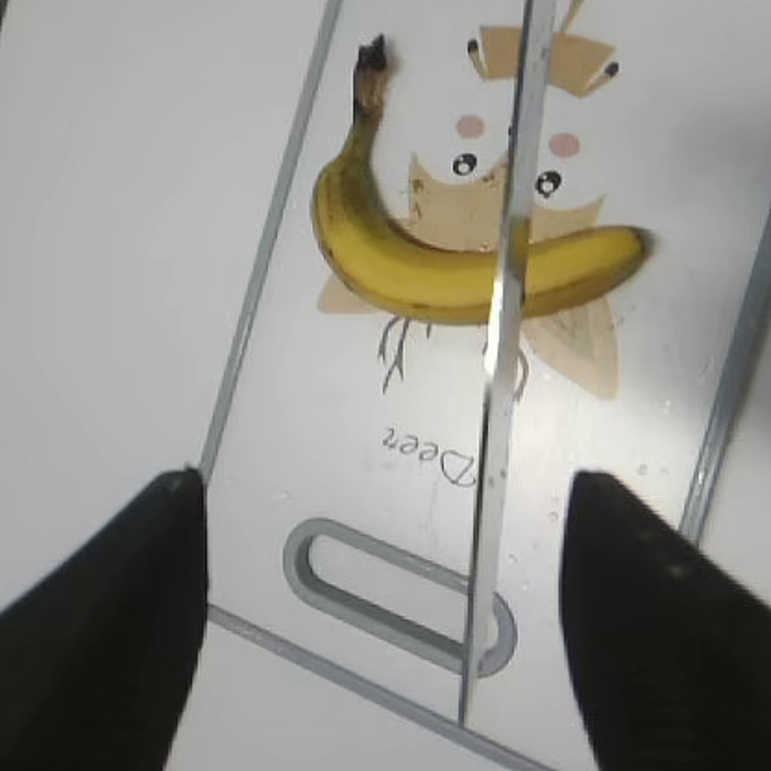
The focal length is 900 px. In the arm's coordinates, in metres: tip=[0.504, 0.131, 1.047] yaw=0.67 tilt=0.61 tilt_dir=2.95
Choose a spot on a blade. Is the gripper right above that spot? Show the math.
Blade: pixel (500, 383)
Spot straight below the gripper: (650, 439)
Gap right in the picture ~ -0.061 m
Gap up in the picture ~ 0.021 m
Picture right, in the arm's axes = (cos(yaw), sin(yaw)) = (cos(0.67), sin(0.67)) = (0.784, 0.621)
Picture up, in the arm's axes = (-sin(yaw), cos(yaw)) = (-0.621, 0.784)
Move = gap right * picture right + gap up * picture up = -0.061 * (0.784, 0.621) + 0.021 * (-0.621, 0.784) = (-0.061, -0.021) m
New position = tip + move = (0.504, 0.131) + (-0.061, -0.021) = (0.443, 0.110) m
Length of the move = sqrt((-0.061)**2 + (-0.021)**2) = 0.065 m
Lined up (within 0.02 m)? 0.065 >= 0.02, so no
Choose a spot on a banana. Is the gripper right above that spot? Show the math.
Banana: pixel (409, 280)
Spot straight below the gripper: (650, 439)
Gap right in the picture ~ -0.091 m
Gap up in the picture ~ 0.064 m
Picture right, in the arm's axes = (cos(yaw), sin(yaw)) = (cos(0.67), sin(0.67)) = (0.784, 0.621)
Picture up, in the arm's axes = (-sin(yaw), cos(yaw)) = (-0.621, 0.784)
Move = gap right * picture right + gap up * picture up = -0.091 * (0.784, 0.621) + 0.064 * (-0.621, 0.784) = (-0.111, -0.006) m
New position = tip + move = (0.504, 0.131) + (-0.111, -0.006) = (0.393, 0.125) m
Length of the move = sqrt((-0.111)**2 + (-0.006)**2) = 0.111 m
Lined up (within 0.02 m)? 0.111 >= 0.02, so no
